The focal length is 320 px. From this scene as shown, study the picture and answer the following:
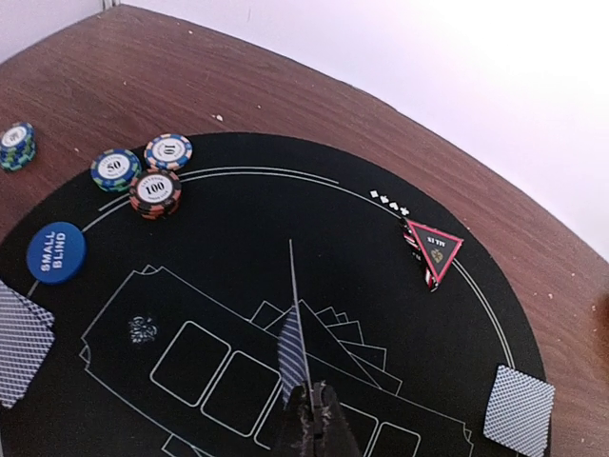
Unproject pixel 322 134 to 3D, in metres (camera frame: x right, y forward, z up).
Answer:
(0.013, 0.325, 0.094)

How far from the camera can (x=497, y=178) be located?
38.7cm

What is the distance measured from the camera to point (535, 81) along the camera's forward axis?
0.969ft

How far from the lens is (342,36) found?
366 millimetres

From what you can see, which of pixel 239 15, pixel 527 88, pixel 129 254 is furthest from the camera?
pixel 239 15

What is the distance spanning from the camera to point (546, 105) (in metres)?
0.306

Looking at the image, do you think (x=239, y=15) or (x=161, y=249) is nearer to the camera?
(x=161, y=249)

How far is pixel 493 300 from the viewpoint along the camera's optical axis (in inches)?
10.37

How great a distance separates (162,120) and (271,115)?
0.367ft

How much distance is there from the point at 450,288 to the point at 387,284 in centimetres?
6.4

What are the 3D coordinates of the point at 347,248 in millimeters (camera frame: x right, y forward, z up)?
(30, 251, -17)

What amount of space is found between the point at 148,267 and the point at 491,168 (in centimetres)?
43.0

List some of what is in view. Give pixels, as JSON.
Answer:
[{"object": "single lattice-backed card", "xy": [292, 347]}]

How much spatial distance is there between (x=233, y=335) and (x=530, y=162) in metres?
0.423

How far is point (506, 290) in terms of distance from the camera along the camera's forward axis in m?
0.275

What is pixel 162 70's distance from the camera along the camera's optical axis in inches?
12.70

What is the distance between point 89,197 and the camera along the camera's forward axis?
21.0 cm

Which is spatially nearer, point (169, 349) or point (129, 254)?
point (169, 349)
